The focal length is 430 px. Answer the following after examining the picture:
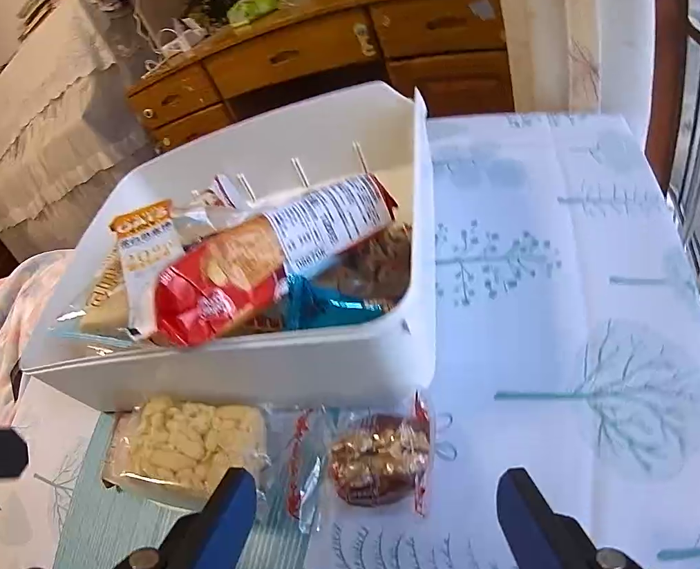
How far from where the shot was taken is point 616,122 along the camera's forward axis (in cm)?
34.7

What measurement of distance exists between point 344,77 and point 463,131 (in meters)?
0.871

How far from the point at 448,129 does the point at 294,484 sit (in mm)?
355

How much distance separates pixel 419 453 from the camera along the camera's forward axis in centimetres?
18.0

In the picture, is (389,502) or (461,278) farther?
(461,278)

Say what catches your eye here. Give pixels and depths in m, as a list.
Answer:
- wooden desk (346,45): 0.926 m
- red biscuit pack (251,272): 0.198 m
- white bin (264,370): 0.198 m
- tree-print tablecloth (569,370): 0.210 m

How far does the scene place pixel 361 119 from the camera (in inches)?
13.70

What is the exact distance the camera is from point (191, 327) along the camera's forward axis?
17.6 centimetres

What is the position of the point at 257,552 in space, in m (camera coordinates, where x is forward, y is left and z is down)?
(0.198, 0.055, 0.147)

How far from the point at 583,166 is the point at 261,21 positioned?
3.426ft

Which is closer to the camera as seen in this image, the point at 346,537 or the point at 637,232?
the point at 346,537

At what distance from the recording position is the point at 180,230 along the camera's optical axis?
0.299 metres

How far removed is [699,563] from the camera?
11.6cm

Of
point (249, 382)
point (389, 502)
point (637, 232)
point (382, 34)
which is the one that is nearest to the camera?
point (389, 502)

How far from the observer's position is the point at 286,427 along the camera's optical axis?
0.240m

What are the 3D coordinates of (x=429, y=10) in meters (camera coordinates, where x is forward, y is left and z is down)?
(0.798, -0.162, -0.630)

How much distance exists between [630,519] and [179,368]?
0.796ft

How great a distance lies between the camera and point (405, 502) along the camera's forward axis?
19.3cm
